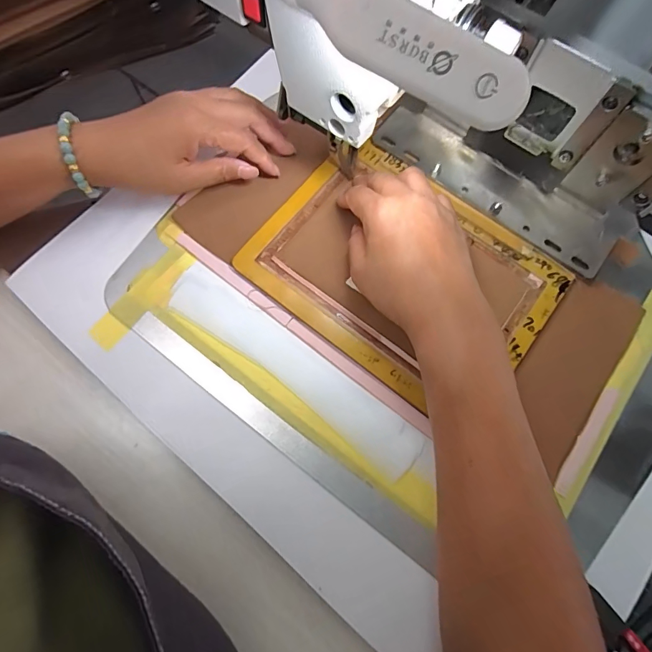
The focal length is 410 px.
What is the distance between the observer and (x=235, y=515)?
29.7cm

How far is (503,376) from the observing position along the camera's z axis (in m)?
0.230

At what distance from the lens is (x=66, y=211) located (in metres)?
0.365

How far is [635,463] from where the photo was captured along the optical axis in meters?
0.304

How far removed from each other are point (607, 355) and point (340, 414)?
0.219 meters

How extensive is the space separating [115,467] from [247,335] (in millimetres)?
141

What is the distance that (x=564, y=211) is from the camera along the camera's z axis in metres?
0.347

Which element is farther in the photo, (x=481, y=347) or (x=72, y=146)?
(x=72, y=146)

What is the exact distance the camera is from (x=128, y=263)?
1.113ft

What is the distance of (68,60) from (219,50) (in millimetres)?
182

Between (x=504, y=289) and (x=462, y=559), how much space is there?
0.209 meters

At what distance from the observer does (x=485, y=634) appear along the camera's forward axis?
0.666 feet

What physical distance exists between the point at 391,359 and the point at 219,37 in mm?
483

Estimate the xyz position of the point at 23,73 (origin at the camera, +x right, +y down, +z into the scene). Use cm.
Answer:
(-31.8, -26.6, 43.3)

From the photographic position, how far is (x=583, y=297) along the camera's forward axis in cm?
33.7

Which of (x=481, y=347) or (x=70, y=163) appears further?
(x=70, y=163)

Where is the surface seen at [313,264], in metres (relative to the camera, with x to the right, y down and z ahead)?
(-0.011, -0.051, 0.340)

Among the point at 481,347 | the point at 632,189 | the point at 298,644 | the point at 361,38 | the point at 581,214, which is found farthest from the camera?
the point at 581,214

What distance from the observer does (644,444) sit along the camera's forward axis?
1.009 ft

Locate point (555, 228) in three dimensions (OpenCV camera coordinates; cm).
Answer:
(19.2, -8.1, 34.3)

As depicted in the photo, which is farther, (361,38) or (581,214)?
(581,214)

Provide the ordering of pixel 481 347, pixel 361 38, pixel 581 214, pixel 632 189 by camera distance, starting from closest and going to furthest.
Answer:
pixel 361 38 → pixel 481 347 → pixel 632 189 → pixel 581 214

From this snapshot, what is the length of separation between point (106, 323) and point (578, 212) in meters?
0.396
